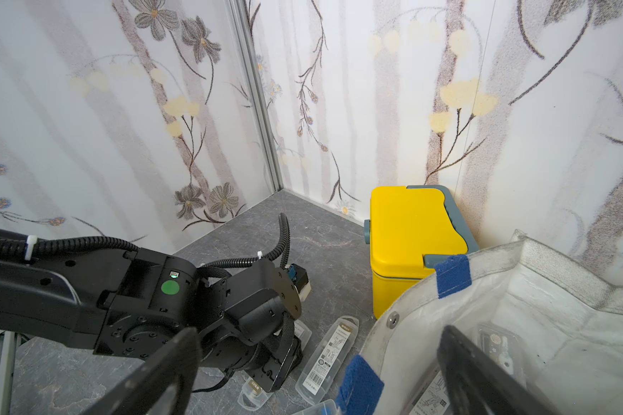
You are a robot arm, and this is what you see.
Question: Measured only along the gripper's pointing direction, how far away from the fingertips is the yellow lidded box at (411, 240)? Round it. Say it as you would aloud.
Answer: twenty-seven centimetres

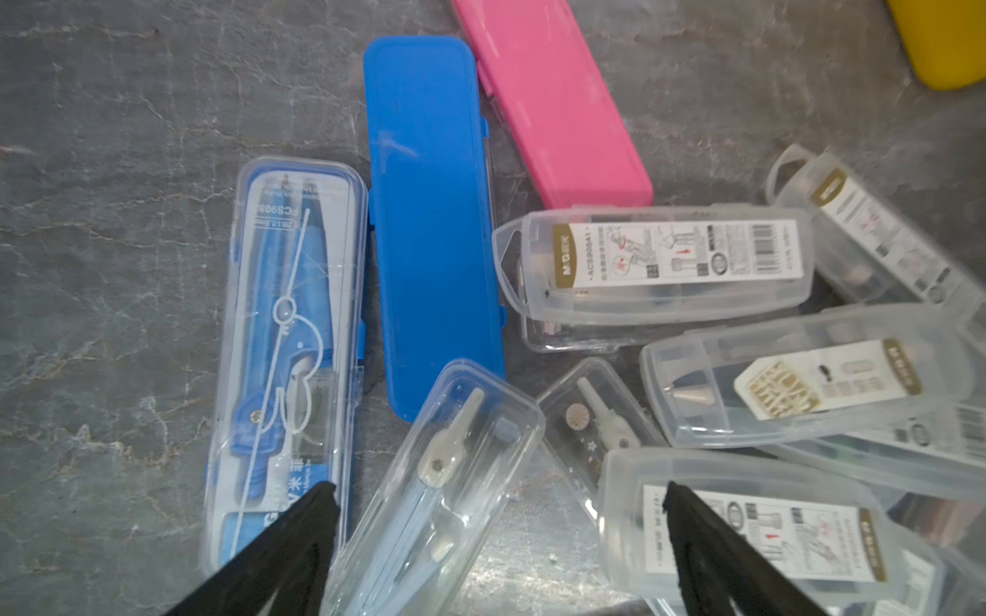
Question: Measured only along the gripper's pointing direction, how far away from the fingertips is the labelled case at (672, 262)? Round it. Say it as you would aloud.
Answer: six centimetres

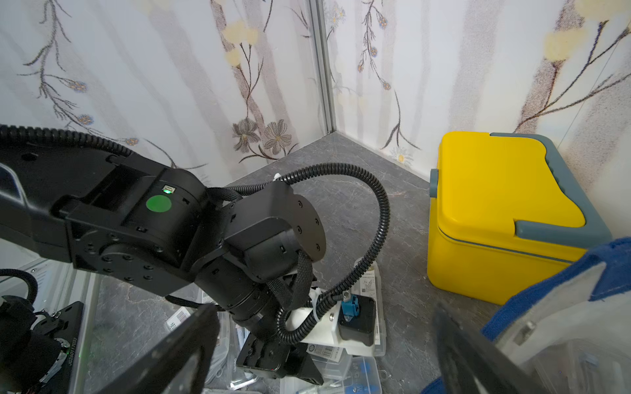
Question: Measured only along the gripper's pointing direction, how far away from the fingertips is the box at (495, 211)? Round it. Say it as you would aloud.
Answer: seventeen centimetres

